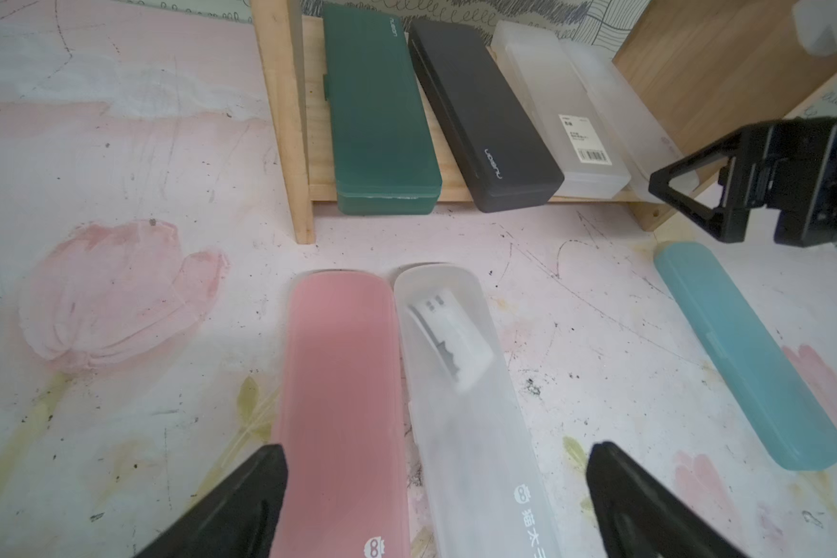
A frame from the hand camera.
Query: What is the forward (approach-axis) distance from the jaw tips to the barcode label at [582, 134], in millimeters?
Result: 240 mm
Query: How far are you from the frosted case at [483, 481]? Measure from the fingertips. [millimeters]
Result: 149 mm
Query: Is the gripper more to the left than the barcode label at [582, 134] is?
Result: yes
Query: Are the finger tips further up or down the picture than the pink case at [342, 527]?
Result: up
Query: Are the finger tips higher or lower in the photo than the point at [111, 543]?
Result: higher
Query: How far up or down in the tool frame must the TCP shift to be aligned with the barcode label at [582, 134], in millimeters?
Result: up by 67 mm
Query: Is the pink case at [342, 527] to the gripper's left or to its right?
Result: left
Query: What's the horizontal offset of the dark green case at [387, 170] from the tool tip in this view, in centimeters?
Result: left by 3.2 cm
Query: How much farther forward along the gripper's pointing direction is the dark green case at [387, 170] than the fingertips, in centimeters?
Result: 15.1 cm
